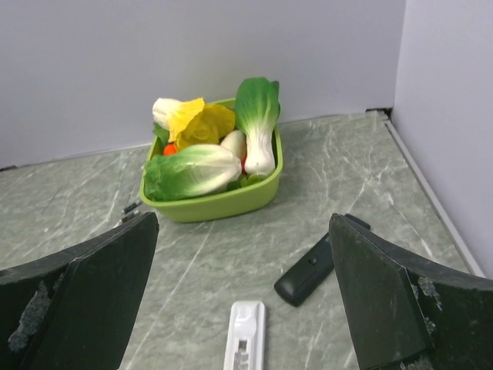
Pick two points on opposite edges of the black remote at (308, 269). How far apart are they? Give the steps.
Physical size: about 4.4 cm
Opposite edges: (299, 260), (321, 281)
Size in pixels = sqrt((321 - 299)^2 + (281 - 260)^2) = 30 px
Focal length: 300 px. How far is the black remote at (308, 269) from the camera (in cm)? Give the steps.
Distance from the camera = focal length * physical size / size in pixels = 300 * 4.4 / 30 = 44.0 cm
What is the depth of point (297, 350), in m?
0.387
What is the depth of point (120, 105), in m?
0.792
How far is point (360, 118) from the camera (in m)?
0.744
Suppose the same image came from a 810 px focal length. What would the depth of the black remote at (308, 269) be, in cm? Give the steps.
Distance from the camera = focal length * physical size / size in pixels = 810 * 4.4 / 30 = 118.8 cm
